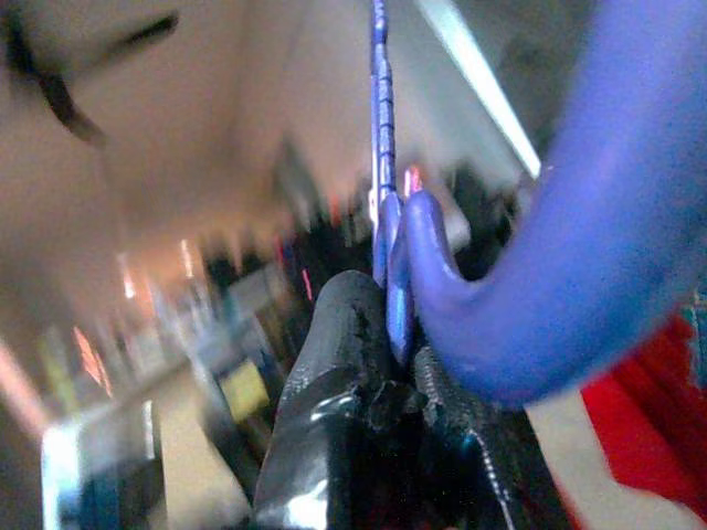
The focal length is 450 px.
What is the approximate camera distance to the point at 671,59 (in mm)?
61

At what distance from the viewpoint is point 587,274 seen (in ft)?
0.201

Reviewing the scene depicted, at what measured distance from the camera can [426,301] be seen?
6.6cm

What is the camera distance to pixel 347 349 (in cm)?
6.6

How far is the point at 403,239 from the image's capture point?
0.075m

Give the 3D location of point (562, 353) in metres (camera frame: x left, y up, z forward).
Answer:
(-0.031, -0.014, 0.064)

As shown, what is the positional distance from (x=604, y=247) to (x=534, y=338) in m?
0.016

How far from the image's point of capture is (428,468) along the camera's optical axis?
6.2 centimetres

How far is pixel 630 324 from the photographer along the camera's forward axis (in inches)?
2.46

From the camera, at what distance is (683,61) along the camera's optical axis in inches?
2.38

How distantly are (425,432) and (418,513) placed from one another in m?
0.011

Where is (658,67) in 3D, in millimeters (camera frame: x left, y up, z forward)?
(-43, 27, 62)

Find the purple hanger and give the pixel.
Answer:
[529, 277]
